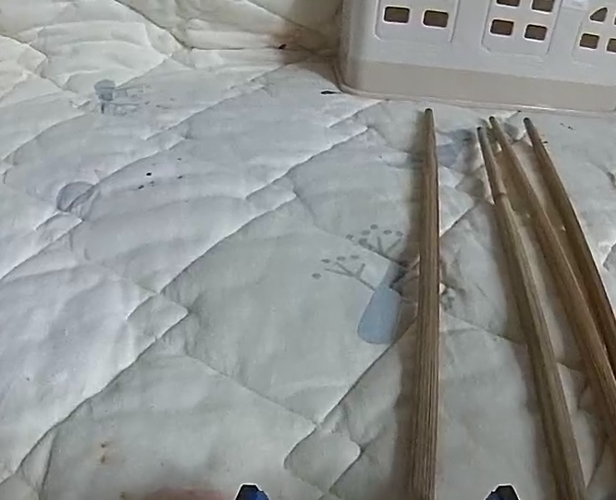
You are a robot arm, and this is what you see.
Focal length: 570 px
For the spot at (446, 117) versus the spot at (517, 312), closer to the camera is the spot at (517, 312).
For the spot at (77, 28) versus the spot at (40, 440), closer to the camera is the spot at (40, 440).
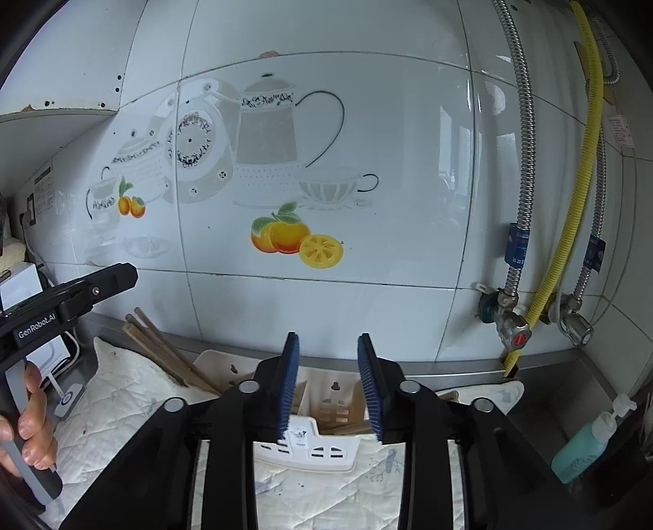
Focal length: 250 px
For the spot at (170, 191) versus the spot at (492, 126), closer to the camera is the spot at (492, 126).
